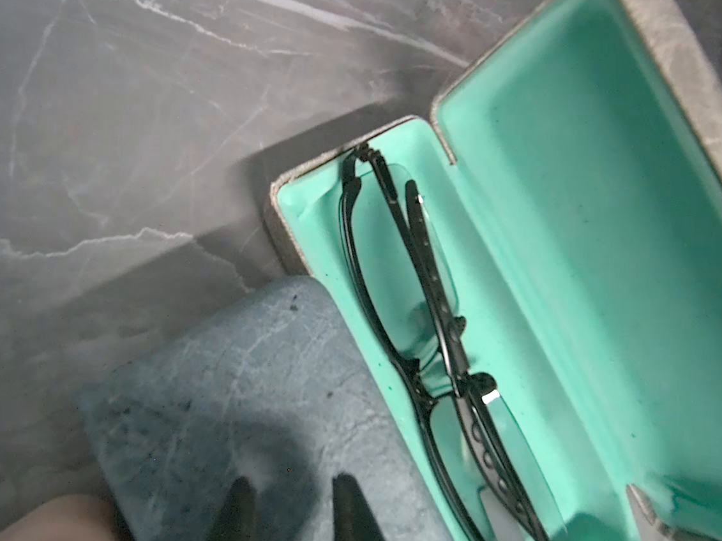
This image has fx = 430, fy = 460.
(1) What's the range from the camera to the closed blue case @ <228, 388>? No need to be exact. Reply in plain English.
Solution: 4 in or so.
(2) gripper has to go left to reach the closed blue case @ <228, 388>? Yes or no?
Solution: Yes
